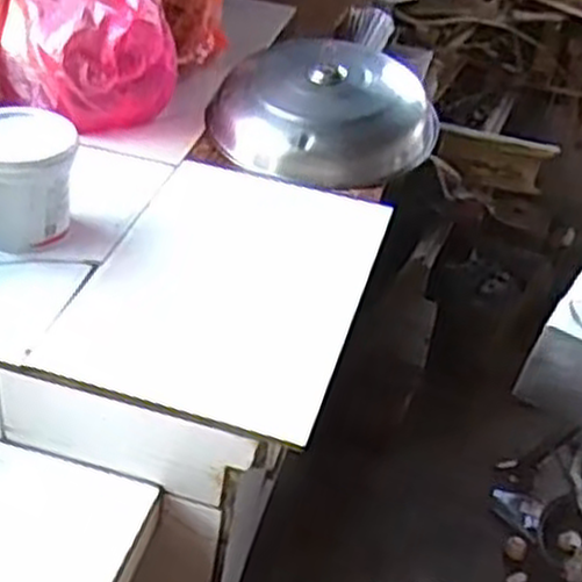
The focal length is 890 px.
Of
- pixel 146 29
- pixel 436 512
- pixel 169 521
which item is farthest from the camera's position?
pixel 436 512

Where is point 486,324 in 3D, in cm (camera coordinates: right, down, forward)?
(44.3, 8.2, 209.9)

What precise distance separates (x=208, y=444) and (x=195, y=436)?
18 mm

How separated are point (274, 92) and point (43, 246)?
46.5 cm

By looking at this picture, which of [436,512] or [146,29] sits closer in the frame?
[146,29]

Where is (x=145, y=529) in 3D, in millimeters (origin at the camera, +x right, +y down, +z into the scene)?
(-155, 255, 926)

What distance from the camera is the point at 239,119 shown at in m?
1.352

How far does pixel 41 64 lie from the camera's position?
128.0 cm

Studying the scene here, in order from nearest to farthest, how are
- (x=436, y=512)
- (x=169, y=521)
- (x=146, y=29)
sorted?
(x=169, y=521), (x=146, y=29), (x=436, y=512)

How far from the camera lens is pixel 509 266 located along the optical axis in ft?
6.960

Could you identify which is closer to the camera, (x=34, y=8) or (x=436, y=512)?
(x=34, y=8)

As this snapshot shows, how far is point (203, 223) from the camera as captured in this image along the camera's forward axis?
115.9 centimetres

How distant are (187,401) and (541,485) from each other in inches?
48.97

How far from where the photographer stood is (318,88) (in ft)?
4.418

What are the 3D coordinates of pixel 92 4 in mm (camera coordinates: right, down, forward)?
(-266, -379, 1210)

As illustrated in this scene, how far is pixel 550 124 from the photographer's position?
2.512 meters

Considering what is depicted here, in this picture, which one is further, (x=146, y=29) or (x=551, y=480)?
(x=551, y=480)

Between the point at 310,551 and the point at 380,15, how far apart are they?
0.968 m

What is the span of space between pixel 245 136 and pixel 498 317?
3.165 feet

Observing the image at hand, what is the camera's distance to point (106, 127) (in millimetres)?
1336

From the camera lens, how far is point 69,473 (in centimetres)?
96.5

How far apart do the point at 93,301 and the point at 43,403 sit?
0.426ft

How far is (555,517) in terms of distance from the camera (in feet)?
5.996
